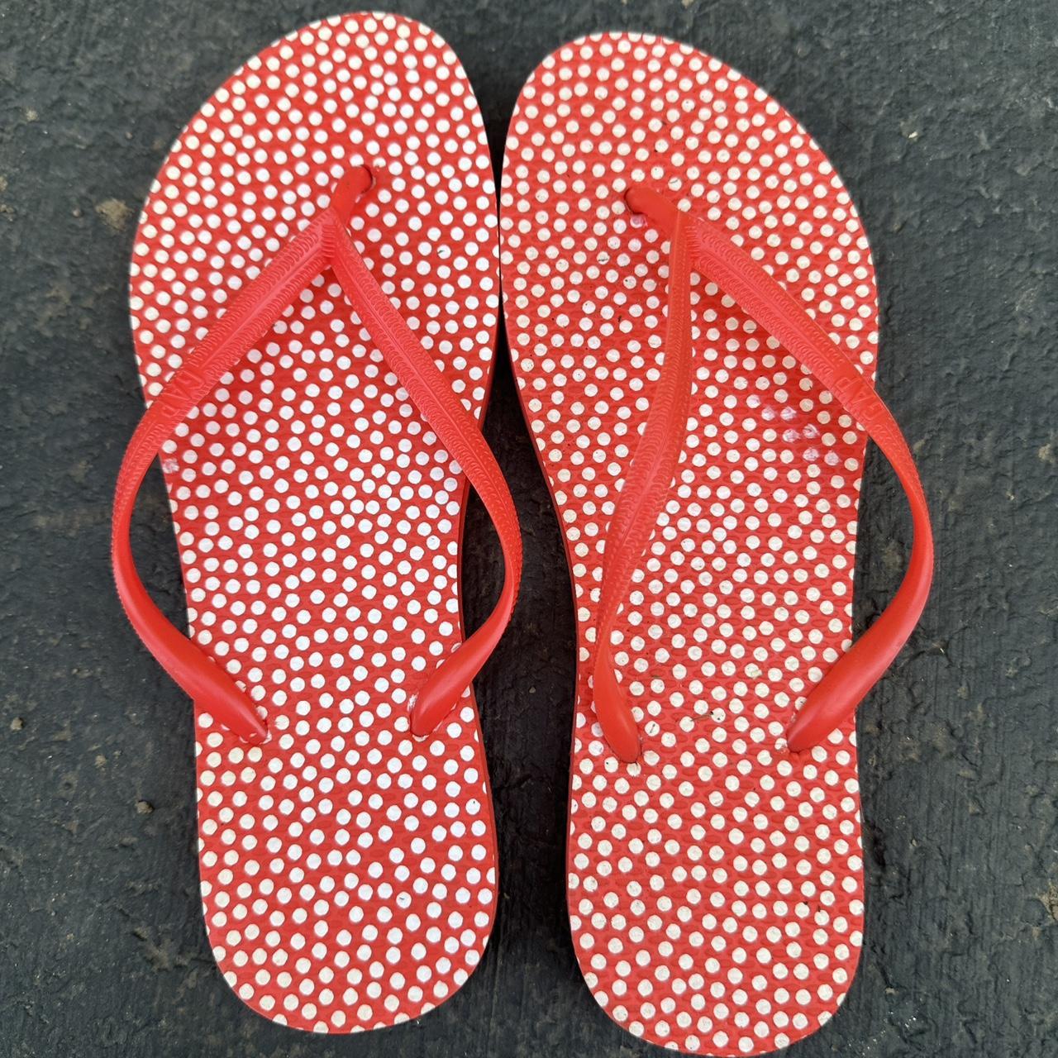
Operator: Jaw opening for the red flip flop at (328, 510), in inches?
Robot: Approx. 4.1 inches.
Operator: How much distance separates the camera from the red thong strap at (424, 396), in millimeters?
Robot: Approx. 305 millimeters.
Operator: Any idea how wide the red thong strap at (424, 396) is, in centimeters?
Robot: Approx. 9.4 centimeters.
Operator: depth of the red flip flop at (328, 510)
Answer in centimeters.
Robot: Approx. 32.2 centimeters.
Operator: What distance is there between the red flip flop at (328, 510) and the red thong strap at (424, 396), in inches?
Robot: Approx. 1.7 inches.
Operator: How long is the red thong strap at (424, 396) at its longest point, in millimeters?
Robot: Approx. 143 millimeters.
